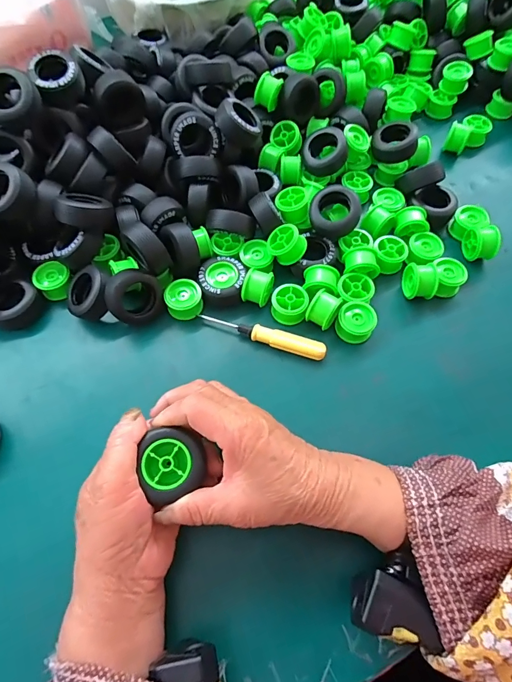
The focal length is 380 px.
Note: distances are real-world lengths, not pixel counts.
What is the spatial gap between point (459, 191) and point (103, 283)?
40.8 centimetres

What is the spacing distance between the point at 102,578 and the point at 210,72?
46.1cm

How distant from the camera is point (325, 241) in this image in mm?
385

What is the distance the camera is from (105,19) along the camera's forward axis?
603 mm

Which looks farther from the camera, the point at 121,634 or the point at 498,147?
the point at 498,147

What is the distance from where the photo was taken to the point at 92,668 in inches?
7.87

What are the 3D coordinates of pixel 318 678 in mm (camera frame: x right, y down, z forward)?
(40, 213, 242)

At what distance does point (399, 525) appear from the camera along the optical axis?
22.9 centimetres

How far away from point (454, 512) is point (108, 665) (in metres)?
0.209

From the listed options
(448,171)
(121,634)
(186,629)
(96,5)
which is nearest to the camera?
(121,634)

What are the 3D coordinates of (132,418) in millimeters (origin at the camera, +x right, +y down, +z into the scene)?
(-81, 50, 250)

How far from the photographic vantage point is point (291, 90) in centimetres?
42.2

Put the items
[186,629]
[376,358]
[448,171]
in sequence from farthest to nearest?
[448,171]
[376,358]
[186,629]

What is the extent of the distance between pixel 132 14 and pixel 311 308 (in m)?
0.493

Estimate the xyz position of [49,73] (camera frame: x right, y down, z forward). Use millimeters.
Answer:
(-200, -260, 372)

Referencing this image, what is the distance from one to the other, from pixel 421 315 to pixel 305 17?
0.407 meters

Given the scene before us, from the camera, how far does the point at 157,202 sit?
37.0 cm

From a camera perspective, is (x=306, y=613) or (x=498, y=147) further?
(x=498, y=147)

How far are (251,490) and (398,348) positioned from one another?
20.2 cm

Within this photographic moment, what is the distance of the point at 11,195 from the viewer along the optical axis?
330 mm

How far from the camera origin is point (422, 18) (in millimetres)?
520

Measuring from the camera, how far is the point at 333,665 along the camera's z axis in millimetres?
244

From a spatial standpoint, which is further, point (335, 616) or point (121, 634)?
point (335, 616)
